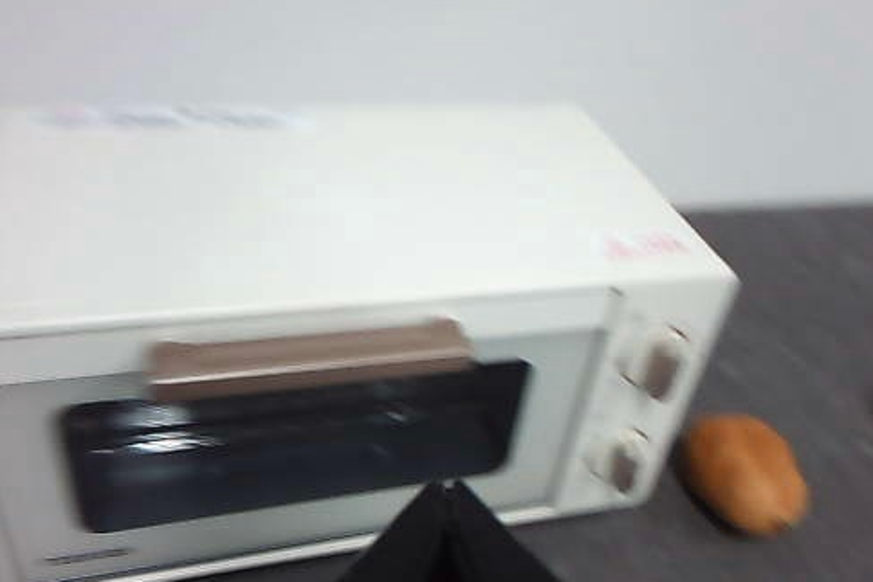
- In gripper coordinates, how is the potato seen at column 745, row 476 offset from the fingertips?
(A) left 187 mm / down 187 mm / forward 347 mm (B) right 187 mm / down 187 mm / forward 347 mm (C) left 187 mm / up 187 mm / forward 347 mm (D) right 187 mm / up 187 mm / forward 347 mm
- (B)
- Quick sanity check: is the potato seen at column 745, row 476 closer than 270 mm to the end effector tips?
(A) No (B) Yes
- (A)
